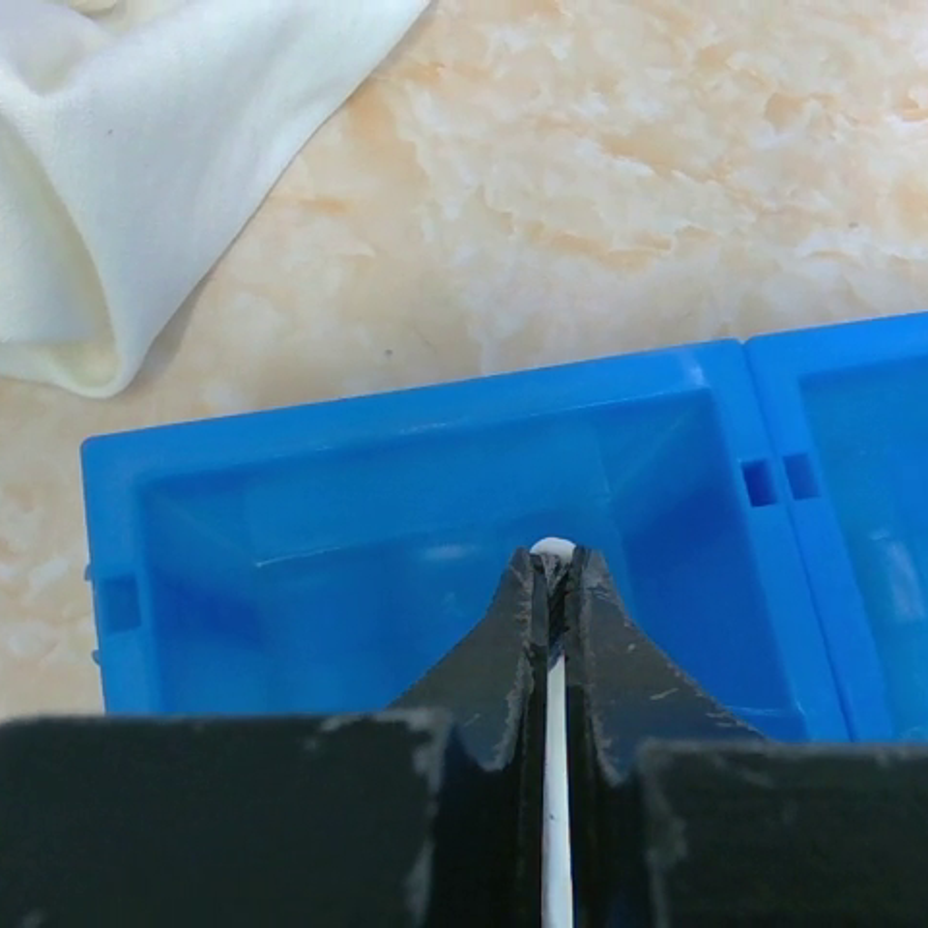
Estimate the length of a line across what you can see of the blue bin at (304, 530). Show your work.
Physical size ≈ 15.0 cm
Edge pixels: (100, 637), (791, 538)
Apparent size = √((791 − 100)² + (637 − 538)²) = 698 px
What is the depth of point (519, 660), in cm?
9.5
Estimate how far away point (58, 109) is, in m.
0.200
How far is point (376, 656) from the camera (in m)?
0.277
